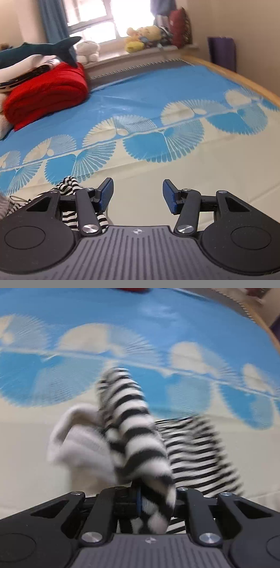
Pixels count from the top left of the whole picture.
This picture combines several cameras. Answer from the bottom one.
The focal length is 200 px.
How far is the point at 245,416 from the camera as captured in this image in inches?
20.48

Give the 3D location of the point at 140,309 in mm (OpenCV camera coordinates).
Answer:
(-3, -423, 624)

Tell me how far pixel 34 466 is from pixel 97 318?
461 mm

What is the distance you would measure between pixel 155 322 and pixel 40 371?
1.365ft

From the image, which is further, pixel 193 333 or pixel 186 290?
pixel 186 290

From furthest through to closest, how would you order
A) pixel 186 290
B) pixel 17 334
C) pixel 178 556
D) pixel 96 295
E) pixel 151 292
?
1. pixel 186 290
2. pixel 151 292
3. pixel 96 295
4. pixel 17 334
5. pixel 178 556

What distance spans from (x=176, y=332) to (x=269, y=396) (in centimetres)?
41.9

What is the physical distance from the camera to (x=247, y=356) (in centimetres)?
70.9

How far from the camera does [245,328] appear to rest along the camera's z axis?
873 mm

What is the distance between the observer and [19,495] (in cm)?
26.3

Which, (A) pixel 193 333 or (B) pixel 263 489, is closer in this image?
(B) pixel 263 489

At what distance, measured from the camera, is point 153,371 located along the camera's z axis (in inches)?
19.19

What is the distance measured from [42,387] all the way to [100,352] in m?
0.173

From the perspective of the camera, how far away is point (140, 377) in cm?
46.5

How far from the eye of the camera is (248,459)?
0.443 meters

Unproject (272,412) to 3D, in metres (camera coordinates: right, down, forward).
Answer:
(0.460, -0.055, 0.583)

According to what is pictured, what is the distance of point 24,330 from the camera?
1.381ft

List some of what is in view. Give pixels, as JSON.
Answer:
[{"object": "small black-and-white striped garment", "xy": [137, 440]}]
